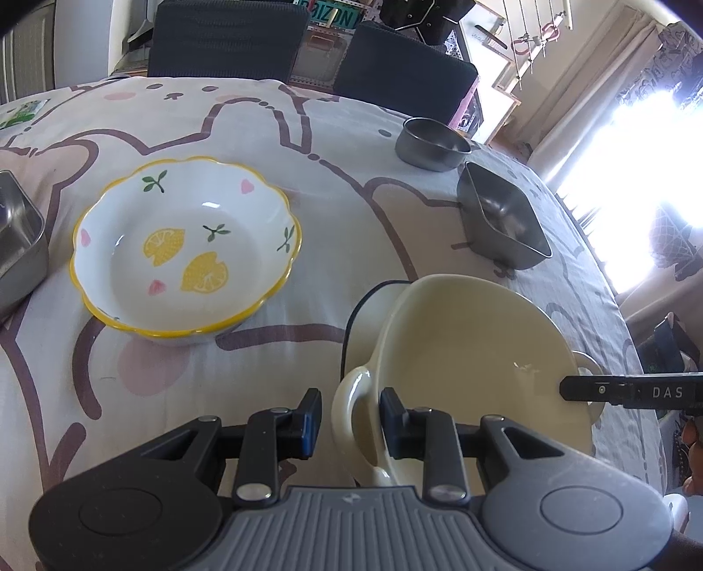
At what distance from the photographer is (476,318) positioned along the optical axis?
0.677 feet

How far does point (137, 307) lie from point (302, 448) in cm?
15.1

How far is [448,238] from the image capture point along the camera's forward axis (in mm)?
329

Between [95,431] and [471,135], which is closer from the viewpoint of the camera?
[95,431]

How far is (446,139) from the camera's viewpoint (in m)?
0.407

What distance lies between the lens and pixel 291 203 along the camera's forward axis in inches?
10.78

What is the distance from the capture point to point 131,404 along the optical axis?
154 mm

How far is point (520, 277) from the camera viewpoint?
1.132 feet

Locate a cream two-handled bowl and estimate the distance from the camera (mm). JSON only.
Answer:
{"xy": [475, 351], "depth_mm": 208}

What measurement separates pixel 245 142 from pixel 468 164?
0.262 meters

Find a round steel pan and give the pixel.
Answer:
(431,143)

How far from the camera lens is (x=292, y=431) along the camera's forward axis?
0.096m

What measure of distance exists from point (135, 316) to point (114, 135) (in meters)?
0.251

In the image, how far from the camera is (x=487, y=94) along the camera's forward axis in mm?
1672

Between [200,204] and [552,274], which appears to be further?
[552,274]

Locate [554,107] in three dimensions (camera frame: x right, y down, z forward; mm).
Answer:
(1799, -1876, 2002)

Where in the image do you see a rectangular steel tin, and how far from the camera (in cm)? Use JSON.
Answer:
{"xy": [505, 224], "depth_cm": 38.8}

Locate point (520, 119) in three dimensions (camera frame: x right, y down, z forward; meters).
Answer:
(1.542, -1.825, 2.270)

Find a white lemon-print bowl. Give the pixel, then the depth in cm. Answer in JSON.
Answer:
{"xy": [184, 254], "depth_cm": 20.3}

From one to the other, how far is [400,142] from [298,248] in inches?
10.37

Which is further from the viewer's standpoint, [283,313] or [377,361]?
[283,313]
